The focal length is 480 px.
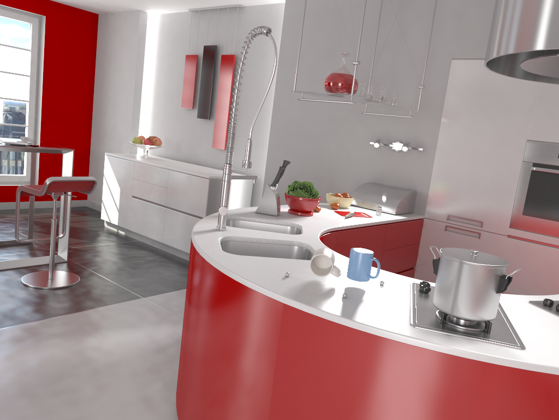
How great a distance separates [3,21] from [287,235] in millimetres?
5280

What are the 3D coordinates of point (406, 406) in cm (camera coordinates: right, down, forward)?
(34, 52, 130)

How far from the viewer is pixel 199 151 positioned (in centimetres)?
559

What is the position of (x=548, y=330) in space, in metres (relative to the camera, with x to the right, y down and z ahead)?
(0.81, 0.36, 1.46)

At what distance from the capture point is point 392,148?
3.80 metres

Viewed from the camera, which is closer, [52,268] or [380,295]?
[380,295]

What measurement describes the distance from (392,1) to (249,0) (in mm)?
1638

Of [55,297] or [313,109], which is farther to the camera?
[313,109]

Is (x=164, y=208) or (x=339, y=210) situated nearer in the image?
(x=339, y=210)

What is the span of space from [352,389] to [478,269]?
478 mm

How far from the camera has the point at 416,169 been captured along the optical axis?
3.70m

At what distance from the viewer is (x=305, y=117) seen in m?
4.35

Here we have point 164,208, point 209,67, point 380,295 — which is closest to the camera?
point 380,295

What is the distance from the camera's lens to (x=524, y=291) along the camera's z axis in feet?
10.7

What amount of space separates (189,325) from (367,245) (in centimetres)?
144

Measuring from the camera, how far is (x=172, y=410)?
2.32 metres

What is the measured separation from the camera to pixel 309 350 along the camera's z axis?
142 centimetres

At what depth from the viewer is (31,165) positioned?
181 inches

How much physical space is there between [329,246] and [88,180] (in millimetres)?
1997

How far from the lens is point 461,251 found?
143cm

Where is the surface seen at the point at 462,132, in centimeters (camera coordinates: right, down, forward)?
(131, -56, 346)

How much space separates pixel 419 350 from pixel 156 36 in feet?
18.7

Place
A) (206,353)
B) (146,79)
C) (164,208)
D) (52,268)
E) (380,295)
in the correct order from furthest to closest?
(146,79)
(164,208)
(52,268)
(206,353)
(380,295)
